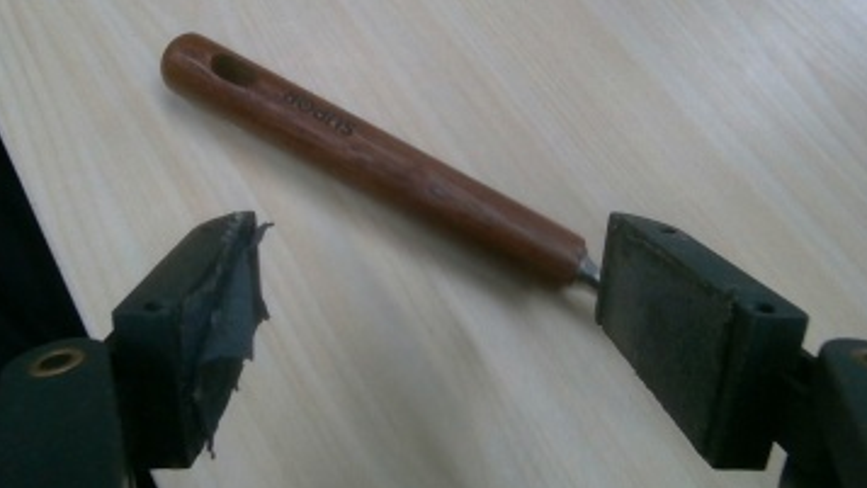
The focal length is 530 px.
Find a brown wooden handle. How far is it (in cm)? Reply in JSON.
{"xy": [282, 112], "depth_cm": 14.3}
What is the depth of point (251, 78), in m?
0.145
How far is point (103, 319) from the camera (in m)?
0.134
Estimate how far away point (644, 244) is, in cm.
8.7
